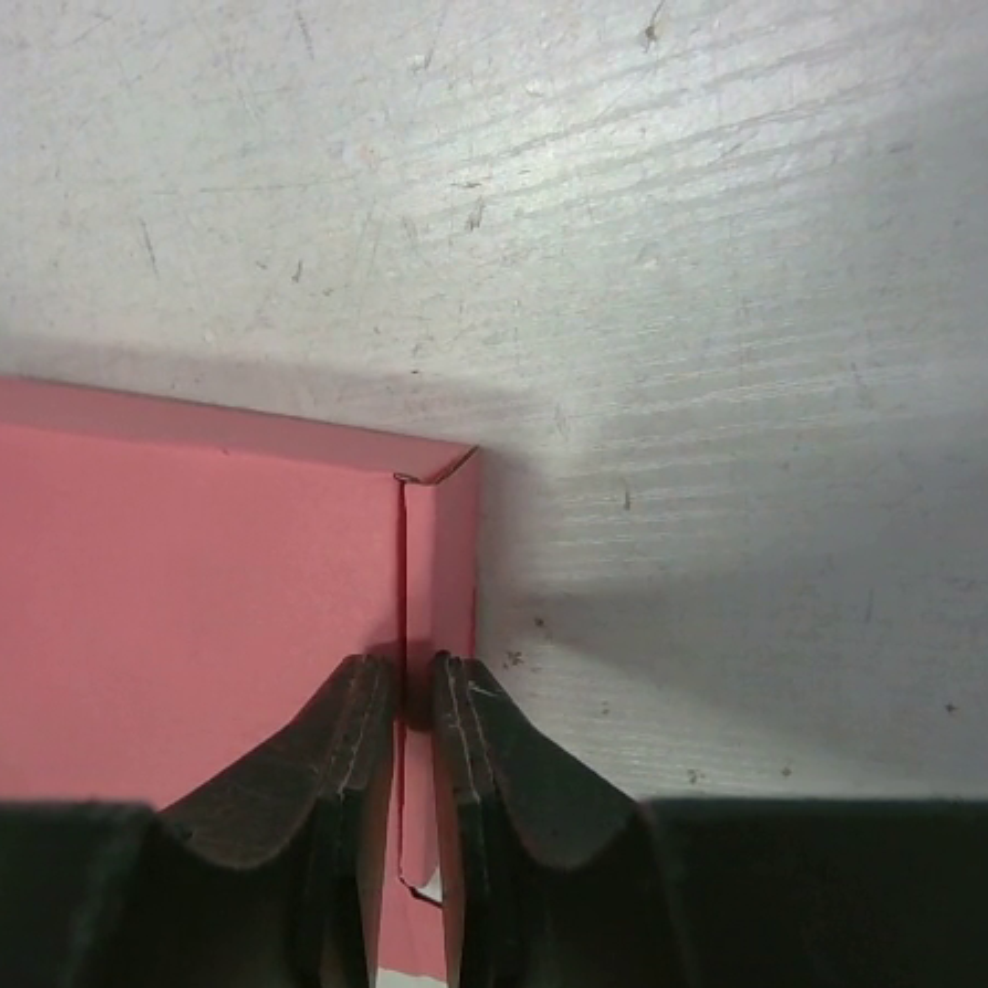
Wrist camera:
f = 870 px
Q1. Which way is the paper box at (153, 569), left or right of the gripper jaws?
A1. Left.

Q2. What's the distance to the paper box at (153, 569) from the camera position?
A2. 16.1 centimetres.

